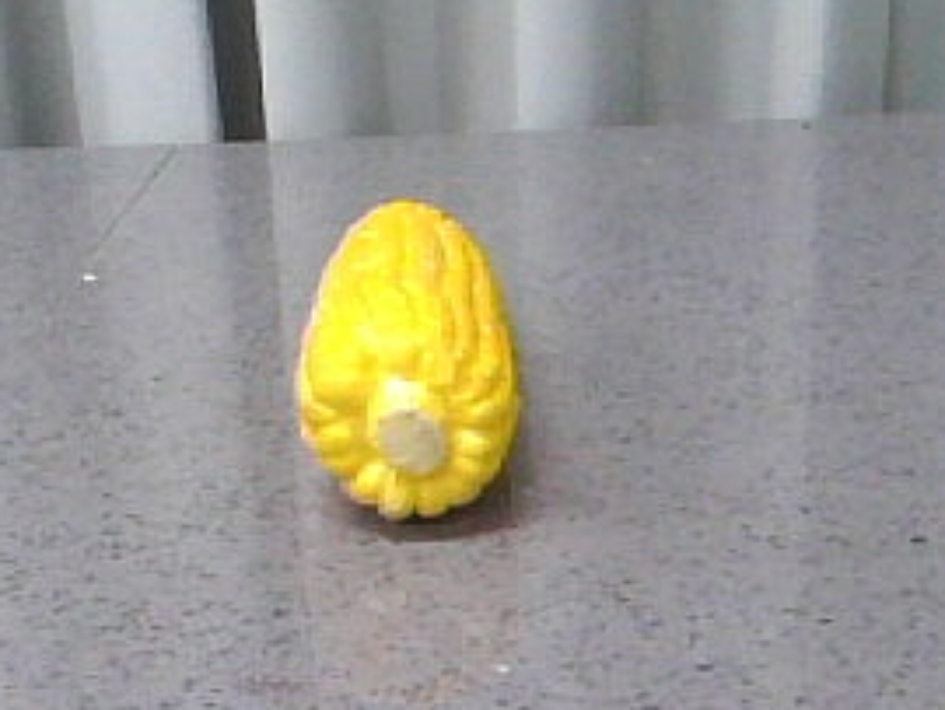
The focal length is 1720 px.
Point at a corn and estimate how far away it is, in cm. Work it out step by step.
Pixel: (404, 348)
Endpoints: (297, 375), (512, 344)
Apparent size = sqrt((512 - 297)^2 + (375 - 344)^2) = 217 px
True size: about 5.0 cm
Depth = focal length * true size / apparent size = 1720 * 5.0 / 217 = 39.6 cm
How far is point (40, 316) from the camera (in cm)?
54.8
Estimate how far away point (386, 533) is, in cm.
38.7
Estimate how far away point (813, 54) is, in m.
0.714
